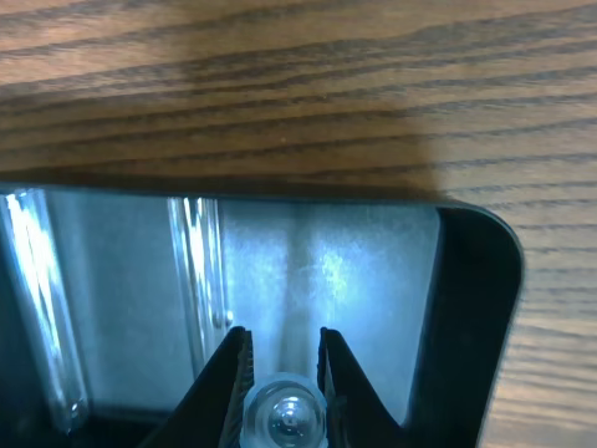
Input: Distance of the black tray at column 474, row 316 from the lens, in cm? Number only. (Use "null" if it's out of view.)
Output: 13.1
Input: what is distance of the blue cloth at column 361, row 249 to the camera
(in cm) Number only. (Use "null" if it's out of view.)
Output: null
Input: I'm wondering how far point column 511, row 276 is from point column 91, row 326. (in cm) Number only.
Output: 15.9
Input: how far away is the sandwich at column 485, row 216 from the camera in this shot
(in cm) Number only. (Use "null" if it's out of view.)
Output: null
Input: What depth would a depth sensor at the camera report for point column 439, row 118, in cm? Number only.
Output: 14.0
